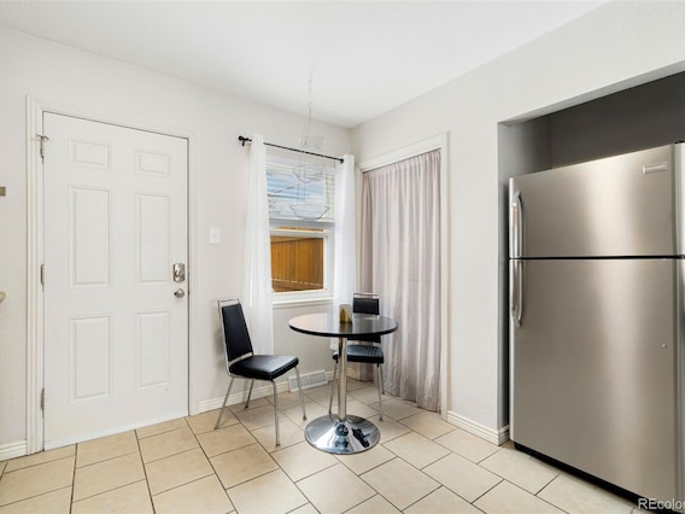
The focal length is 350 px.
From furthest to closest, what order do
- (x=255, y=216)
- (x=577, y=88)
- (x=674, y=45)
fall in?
(x=255, y=216) → (x=577, y=88) → (x=674, y=45)

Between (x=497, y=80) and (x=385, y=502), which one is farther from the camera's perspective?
(x=497, y=80)

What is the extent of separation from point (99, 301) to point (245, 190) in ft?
4.49

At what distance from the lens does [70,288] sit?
2.25 m

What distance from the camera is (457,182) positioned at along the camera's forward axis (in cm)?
269

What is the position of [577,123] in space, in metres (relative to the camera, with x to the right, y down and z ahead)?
(1.79, -1.02, 2.73)

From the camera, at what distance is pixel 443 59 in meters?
2.44

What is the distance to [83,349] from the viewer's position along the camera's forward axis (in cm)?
229

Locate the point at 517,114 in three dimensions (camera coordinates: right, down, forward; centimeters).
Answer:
(115, -94, 233)

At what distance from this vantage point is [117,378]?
2412 millimetres

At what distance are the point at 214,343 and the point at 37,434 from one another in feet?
3.86

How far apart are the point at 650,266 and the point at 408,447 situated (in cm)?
171

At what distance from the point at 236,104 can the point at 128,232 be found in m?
1.38

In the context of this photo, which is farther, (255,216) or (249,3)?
(255,216)

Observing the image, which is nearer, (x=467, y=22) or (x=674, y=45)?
(x=674, y=45)

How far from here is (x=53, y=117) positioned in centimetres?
219

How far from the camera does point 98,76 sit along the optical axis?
91.7 inches

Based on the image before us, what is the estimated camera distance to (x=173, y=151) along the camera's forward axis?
2636 millimetres

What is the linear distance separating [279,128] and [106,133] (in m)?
1.38

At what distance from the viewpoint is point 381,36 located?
2190 mm

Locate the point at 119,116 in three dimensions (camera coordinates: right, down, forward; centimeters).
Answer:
(-158, -99, 241)

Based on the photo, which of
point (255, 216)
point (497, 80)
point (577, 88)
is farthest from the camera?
point (255, 216)

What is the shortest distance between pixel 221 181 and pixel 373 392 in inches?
91.6
